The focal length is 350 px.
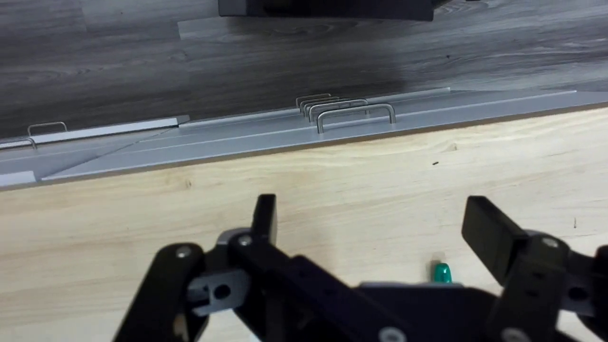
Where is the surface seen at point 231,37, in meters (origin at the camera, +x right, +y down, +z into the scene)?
(-0.246, -0.445, 1.148)

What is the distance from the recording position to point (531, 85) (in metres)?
1.261

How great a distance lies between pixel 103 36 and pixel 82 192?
99.0 centimetres

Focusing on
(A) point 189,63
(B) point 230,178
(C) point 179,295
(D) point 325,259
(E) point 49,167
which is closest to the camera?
(C) point 179,295

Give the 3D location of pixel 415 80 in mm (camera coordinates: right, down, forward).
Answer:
(386, -320, 1223)

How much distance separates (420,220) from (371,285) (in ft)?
1.029

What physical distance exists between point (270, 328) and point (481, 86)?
4.453 feet

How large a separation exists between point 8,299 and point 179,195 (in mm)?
219

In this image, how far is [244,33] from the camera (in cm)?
114.8

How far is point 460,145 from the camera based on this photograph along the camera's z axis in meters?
0.375

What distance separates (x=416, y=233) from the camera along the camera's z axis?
1.299 feet

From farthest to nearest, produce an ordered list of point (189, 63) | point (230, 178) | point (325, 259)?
point (189, 63), point (325, 259), point (230, 178)

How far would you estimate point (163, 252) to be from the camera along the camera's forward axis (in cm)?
10.7

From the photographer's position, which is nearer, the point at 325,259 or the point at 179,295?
the point at 179,295

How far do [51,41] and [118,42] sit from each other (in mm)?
208

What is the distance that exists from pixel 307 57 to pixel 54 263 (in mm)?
981

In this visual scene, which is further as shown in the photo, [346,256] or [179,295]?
[346,256]

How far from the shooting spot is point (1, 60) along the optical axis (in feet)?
3.672

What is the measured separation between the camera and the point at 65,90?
3.782ft

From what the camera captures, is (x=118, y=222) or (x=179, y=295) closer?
(x=179, y=295)

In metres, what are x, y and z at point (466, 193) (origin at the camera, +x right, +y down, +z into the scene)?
(0.179, 0.024, 0.389)

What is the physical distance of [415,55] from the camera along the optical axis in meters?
1.204

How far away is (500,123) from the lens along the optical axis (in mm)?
373
